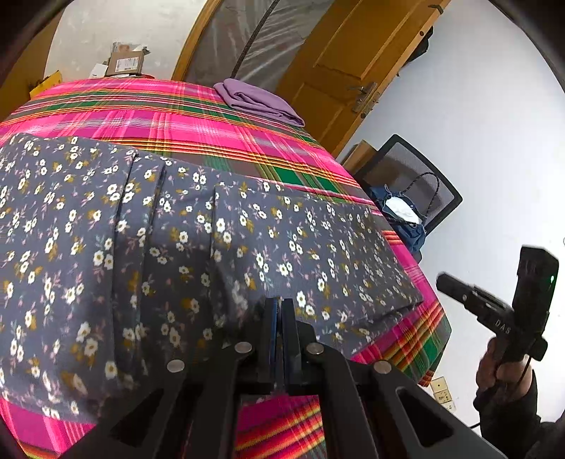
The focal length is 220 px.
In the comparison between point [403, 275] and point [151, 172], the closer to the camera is point [151, 172].
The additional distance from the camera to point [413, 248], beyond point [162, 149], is 46.8 cm.
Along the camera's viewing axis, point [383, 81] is 64.4 cm out.
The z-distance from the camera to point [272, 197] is 18.6 cm.
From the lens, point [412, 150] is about 75.0 cm away.
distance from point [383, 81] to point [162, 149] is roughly 94.6 cm
